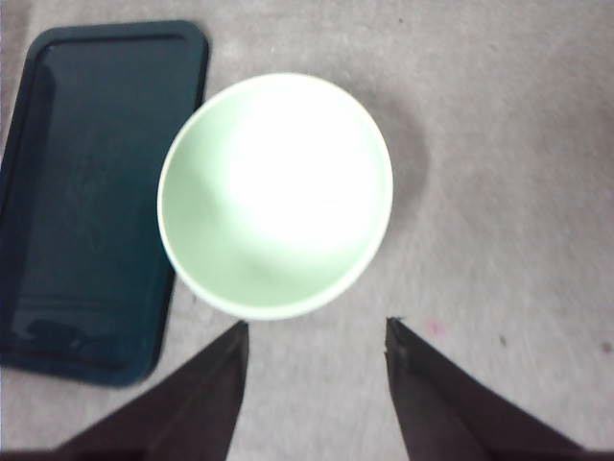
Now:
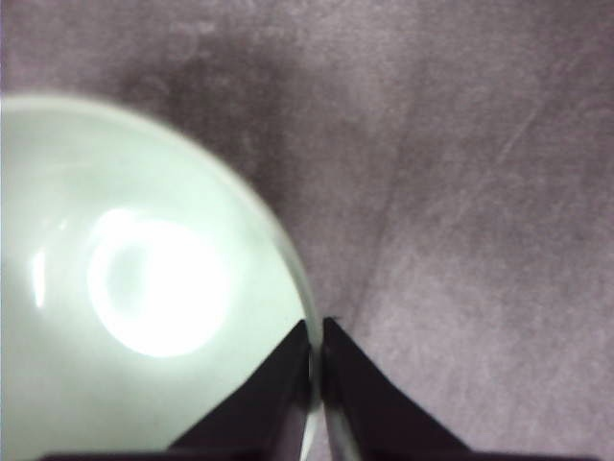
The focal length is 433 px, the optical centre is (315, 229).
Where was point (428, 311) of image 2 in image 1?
[454, 230]
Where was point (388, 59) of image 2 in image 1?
[422, 97]
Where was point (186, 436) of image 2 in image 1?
on the gripper
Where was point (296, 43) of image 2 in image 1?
[373, 93]
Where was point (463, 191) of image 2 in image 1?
[469, 161]
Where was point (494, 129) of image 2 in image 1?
[483, 128]
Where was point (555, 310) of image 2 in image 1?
[530, 224]
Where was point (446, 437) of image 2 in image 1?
on the gripper
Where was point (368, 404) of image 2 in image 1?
on the gripper
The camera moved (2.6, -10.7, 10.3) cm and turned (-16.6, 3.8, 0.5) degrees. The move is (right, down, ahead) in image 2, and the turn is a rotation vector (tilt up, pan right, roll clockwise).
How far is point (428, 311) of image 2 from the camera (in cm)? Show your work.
In image 1: (454, 230)
Lens distortion: small
Corrected for the turn = (454, 230) rotated by (16.6, -3.8, -0.5) degrees = (427, 101)
Shift in y = 101 - 311 = -210 px
Pixels from centre = 101 - 229 = -128 px
Depth = (focal length × move down - pixels from centre × move ahead) / shift = (433 × (-10.7) - (-128) × 10.3) / (-210) = (-4633.1 - (-1318.4)) / (-210) = -3314.7 / (-210) = 15.8 cm
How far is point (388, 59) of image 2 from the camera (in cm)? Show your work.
In image 1: (422, 97)
Lens distortion: small
Corrected for the turn = (422, 97) rotated by (16.6, -3.8, -0.5) degrees = (403, -56)
Shift in y = -56 - 59 = -115 px
Pixels from centre = -56 - 229 = -285 px
Depth = (focal length × move down - pixels from centre × move ahead) / shift = (433 × (-10.7) - (-285) × 10.3) / (-115) = (-4633.1 - (-2935.5)) / (-115) = -1697.6 / (-115) = 14.8 cm
